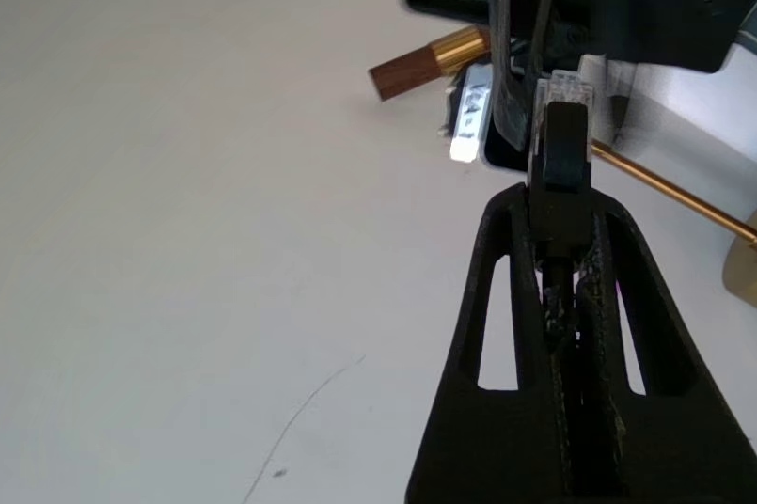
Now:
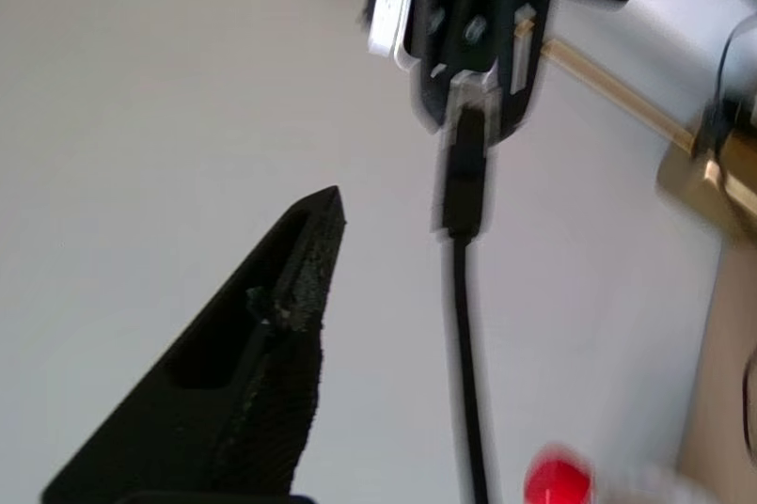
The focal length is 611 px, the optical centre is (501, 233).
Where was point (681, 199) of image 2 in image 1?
[749, 302]
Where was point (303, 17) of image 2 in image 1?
[355, 147]
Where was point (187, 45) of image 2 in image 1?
[245, 180]
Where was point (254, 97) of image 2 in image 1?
[309, 224]
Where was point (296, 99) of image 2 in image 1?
[350, 224]
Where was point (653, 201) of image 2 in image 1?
[723, 304]
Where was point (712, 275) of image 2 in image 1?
out of view
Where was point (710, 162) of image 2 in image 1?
out of view
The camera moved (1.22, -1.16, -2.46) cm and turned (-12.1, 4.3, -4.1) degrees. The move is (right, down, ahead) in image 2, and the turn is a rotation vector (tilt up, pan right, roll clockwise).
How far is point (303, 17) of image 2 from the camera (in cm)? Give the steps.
Same point in image 1: (355, 147)
Lens distortion: small
Corrected for the turn = (355, 147) rotated by (12.1, -4.3, 4.1) degrees = (307, -7)
Disparity in y = -7 - 17 = -24 px
Pixels from centre = -7 - 233 = -240 px
Depth = (focal length * move down - pixels from centre * move ahead) / disparity = (611 * (-1.16) - (-240) * (-2.46)) / (-24) = (-708.76 - 590.4) / (-24) = -1299.16 / (-24) = 54.1 cm
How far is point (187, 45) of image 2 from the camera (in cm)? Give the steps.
Same point in image 1: (245, 180)
Lens distortion: small
Corrected for the turn = (245, 180) rotated by (12.1, -4.3, 4.1) degrees = (185, 19)
Disparity in y = 19 - 45 = -26 px
Pixels from centre = 19 - 233 = -214 px
Depth = (focal length * move down - pixels from centre * move ahead) / disparity = (611 * (-1.16) - (-214) * (-2.46)) / (-26) = (-708.76 - 526.44) / (-26) = -1235.2 / (-26) = 47.5 cm
